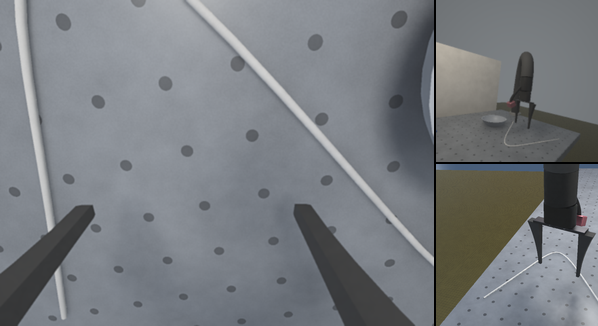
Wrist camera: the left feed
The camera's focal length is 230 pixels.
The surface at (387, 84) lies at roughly 12.5 cm from the camera.
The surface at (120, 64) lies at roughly 12.4 cm from the camera.
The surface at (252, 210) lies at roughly 15.7 cm from the camera.
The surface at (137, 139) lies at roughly 14.0 cm from the camera.
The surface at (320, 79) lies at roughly 12.5 cm from the camera.
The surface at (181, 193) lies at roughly 15.3 cm from the camera.
